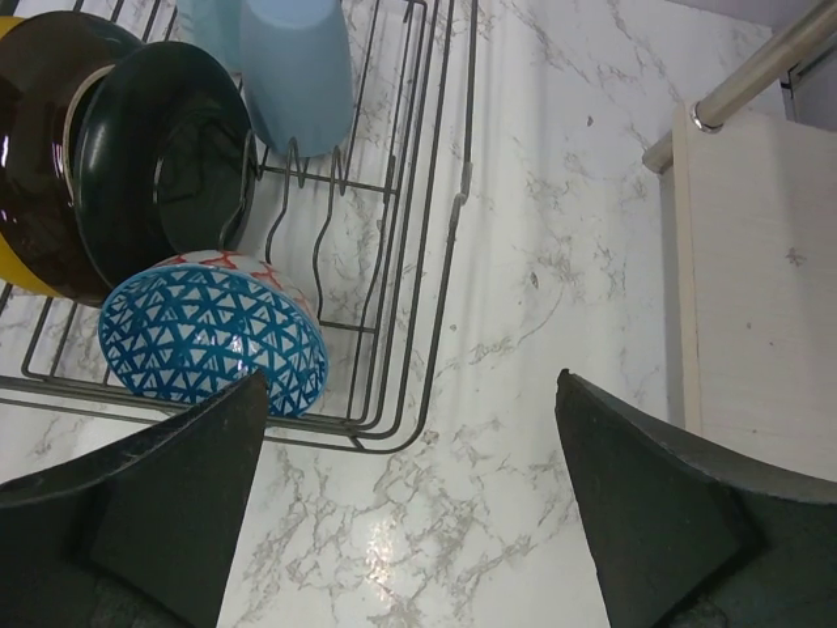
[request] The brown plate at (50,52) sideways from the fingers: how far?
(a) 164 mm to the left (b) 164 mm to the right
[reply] a
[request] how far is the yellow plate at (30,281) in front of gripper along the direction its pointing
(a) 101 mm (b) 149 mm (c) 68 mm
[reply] a
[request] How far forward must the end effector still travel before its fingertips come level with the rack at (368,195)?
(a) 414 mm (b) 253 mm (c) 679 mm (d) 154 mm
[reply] b
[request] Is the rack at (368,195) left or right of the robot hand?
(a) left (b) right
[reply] a
